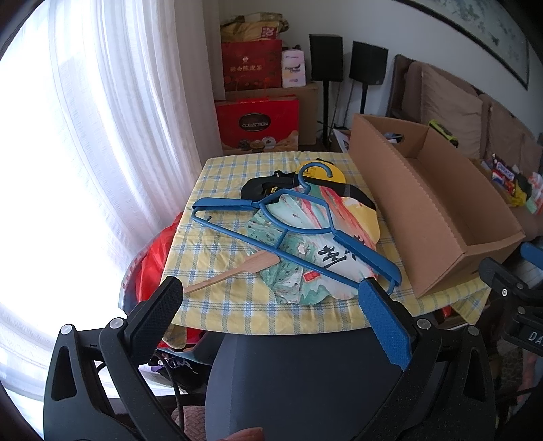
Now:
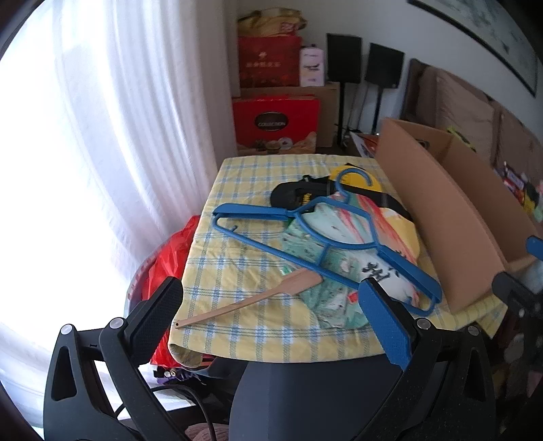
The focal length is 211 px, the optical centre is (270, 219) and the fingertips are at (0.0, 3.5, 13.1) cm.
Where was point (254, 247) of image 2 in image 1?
[226, 234]
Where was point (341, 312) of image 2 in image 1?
[296, 289]
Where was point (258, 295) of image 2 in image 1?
[224, 273]
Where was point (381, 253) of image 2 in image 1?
[336, 237]
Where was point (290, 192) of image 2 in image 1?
[258, 186]
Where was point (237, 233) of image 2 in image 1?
[212, 223]
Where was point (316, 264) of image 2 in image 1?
[275, 246]
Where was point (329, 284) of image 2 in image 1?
[285, 264]
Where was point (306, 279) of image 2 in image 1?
[266, 259]
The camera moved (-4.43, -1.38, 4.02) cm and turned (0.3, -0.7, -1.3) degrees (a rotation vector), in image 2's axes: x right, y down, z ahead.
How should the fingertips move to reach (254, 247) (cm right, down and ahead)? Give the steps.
Match in image 1: (226, 234)
Lens distortion: small
Without the rotation = (226, 234) rotated by (-0.3, 0.7, 1.3) degrees = (228, 234)
Disparity in x = 228 - 254 = -26 px
Pixels from centre = 228 - 270 = -42 px
Depth = (focal length · move right - pixels from centre · move ahead) / disparity = (211 · (-4.43) - (-42) · 4.02) / (-26) = (-934.73 - (-168.84)) / (-26) = -765.89 / (-26) = 29.5 cm
Right of the camera = (x - centre x) · depth / focal length = (254 - 270) · 29.5 / 211 = -2.2 cm
Down from the camera = (y - centre y) · depth / focal length = (247 - 219) · 29.5 / 211 = 3.9 cm
From the fingertips = (right, down, depth) - fingertips = (-2.2, 3.9, 29.5) - (0.0, 3.5, 13.1) = (-2.2, 0.4, 16.4) cm
Between the fingers? no
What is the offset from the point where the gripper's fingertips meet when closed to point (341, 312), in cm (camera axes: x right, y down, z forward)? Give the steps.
Match in image 1: (296, 289)
Lens distortion: too large to triangulate
Depth by eye ≈ 20.4 cm
Right of the camera ≈ 7.7 cm
Down from the camera ≈ 10.1 cm
From the fingertips = (right, down, depth) - fingertips = (7.7, 10.1, 20.4) - (0.0, 3.5, 13.1) = (7.7, 6.6, 7.3) cm
Between the fingers? no
